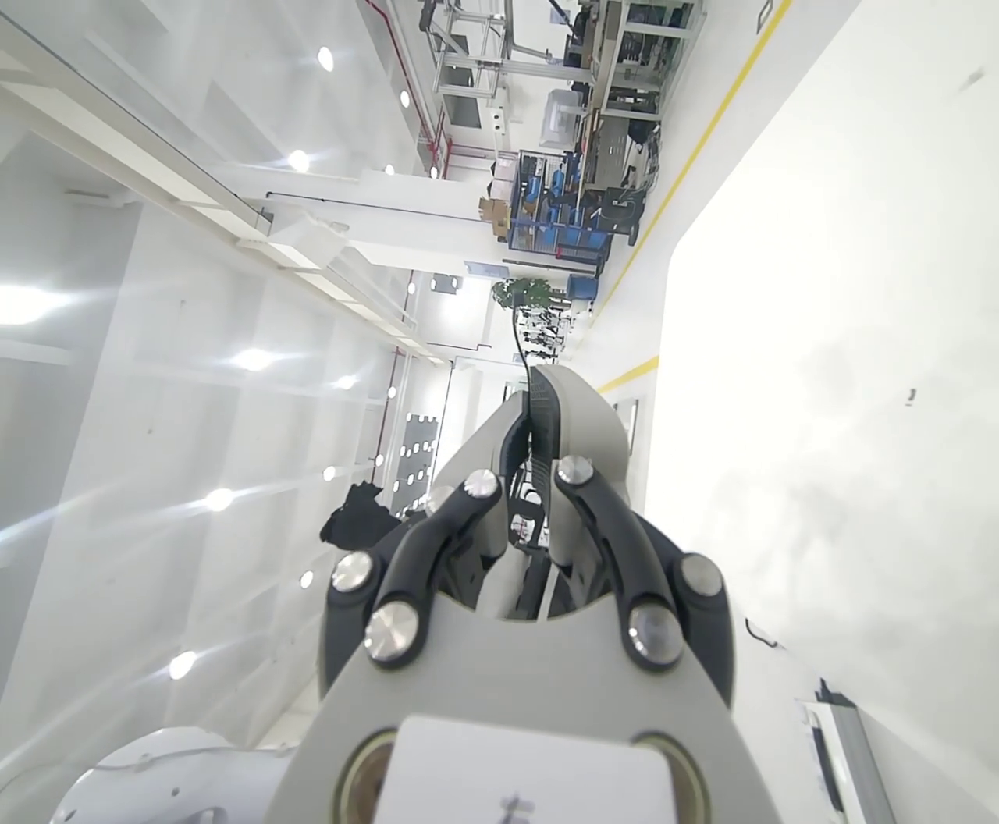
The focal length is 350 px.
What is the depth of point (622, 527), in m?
0.07
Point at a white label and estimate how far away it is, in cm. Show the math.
Position in the image: (449, 771)
Endpoints: (388, 769), (668, 769)
Span in pixels = 668 - 388 = 280 px
True span ~ 3.5 cm
Distance from the camera = focal length * true span / span in pixels = 350 * 3.5 / 280 = 4.4 cm
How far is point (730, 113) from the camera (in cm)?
204.8
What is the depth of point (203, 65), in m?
3.53
